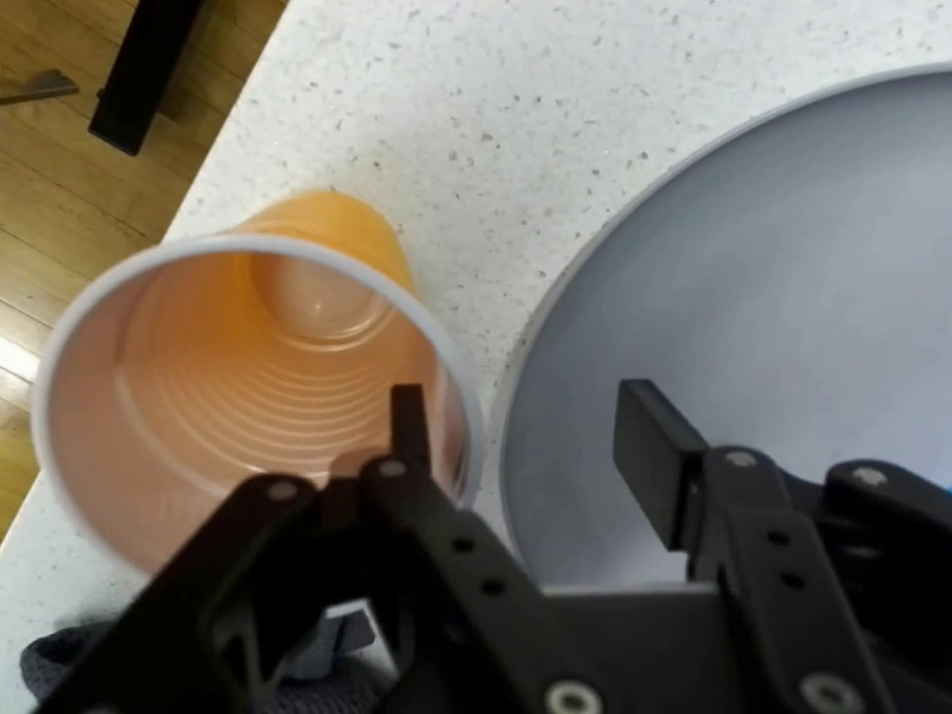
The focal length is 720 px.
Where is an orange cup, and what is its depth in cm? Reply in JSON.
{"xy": [233, 348], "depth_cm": 23.5}
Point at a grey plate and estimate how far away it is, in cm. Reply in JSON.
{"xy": [797, 286], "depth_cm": 25.2}
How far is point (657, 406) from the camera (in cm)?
15.0
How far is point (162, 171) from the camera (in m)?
1.116
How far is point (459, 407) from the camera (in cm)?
14.8
